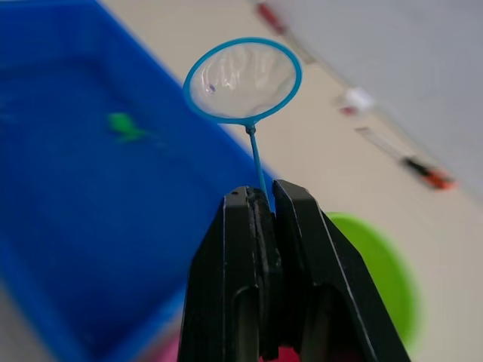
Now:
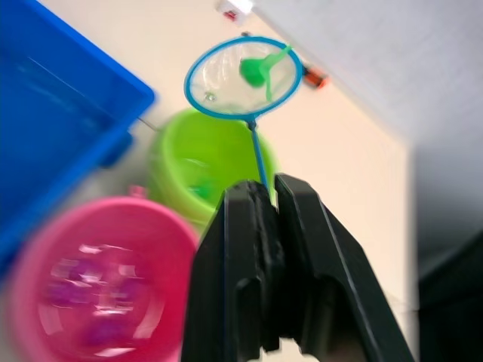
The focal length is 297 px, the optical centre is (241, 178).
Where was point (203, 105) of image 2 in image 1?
moved
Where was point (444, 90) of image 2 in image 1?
out of view
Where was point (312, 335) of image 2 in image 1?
on the gripper
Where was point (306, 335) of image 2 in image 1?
on the gripper
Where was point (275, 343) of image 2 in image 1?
on the gripper
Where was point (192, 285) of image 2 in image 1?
on the gripper
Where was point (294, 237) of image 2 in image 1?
on the gripper
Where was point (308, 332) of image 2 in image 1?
on the gripper
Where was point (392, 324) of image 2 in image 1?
on the gripper
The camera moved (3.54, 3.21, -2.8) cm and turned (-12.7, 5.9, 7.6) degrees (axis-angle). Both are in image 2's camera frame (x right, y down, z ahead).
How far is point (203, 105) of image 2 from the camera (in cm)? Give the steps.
Same point in image 1: it moved, so can't triangulate
Estimated depth ~ 19.4 cm
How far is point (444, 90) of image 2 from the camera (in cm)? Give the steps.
Same point in image 1: out of view, so can't triangulate
Estimated depth ~ 55.4 cm
